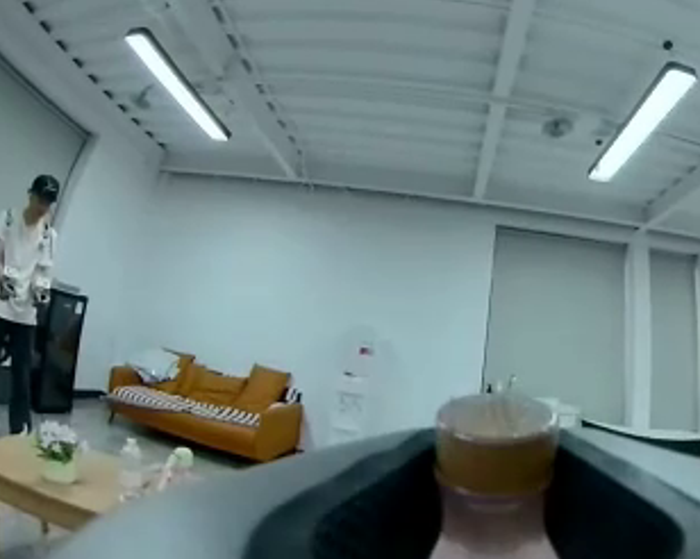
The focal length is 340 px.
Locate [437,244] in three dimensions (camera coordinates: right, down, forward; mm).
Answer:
(809, -337, 3186)

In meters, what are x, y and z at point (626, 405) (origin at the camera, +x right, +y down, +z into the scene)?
(2.563, 1.323, 2.490)

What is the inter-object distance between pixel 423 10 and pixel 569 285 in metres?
2.74

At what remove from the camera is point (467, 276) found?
10.040ft

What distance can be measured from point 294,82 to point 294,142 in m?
0.81

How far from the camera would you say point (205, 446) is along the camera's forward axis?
2.82 metres

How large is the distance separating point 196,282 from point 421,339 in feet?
7.61

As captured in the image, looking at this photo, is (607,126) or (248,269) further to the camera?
(248,269)

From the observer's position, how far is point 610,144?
161.5 centimetres

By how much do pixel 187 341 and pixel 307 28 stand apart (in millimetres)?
2950

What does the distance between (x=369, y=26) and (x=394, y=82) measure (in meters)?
0.45

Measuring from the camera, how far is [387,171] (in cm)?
326.0

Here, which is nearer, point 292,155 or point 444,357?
point 444,357

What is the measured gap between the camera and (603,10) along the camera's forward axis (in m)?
1.07

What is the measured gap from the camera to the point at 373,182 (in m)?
3.27

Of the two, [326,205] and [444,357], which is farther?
[326,205]

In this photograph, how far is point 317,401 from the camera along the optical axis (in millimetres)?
3118

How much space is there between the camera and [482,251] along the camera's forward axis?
308.0 centimetres

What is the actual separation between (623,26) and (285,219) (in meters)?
3.23

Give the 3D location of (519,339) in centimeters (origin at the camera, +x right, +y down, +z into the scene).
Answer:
(152.8, 58.8, 288.9)

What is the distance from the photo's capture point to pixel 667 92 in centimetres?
104.8
